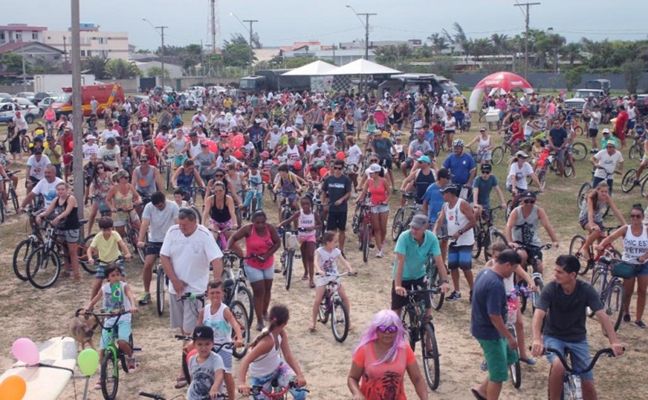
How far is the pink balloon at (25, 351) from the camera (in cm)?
631.6
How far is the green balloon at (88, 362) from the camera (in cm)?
652.3
